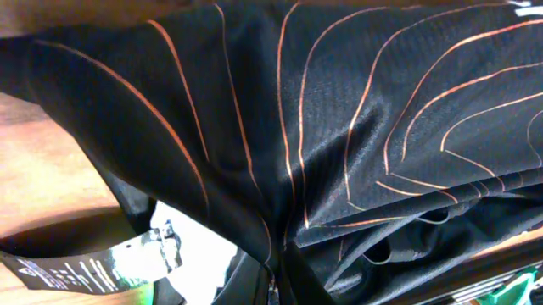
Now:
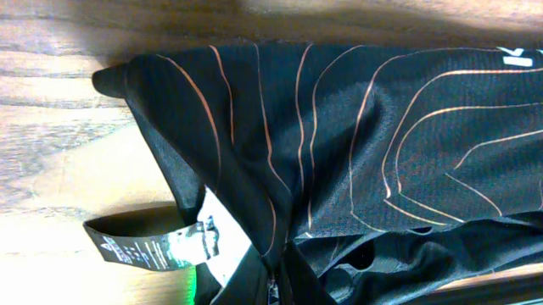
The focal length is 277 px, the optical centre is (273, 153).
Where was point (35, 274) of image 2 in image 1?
out of view
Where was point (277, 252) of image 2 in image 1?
on the gripper
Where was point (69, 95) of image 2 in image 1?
out of view
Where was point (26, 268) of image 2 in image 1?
out of view
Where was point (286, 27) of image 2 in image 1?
out of view
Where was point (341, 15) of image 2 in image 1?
out of view
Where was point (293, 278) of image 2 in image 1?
on the gripper
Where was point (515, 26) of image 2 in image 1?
out of view
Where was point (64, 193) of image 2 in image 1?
out of view
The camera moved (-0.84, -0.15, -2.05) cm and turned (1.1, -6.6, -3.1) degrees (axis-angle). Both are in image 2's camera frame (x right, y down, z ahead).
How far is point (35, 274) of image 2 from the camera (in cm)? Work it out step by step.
Match in image 1: out of view, so can't triangulate
Estimated depth ≈ 13.6 cm
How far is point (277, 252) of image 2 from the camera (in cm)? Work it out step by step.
Match in image 1: it moves with the camera, so can't triangulate
Estimated depth ≈ 8.2 cm
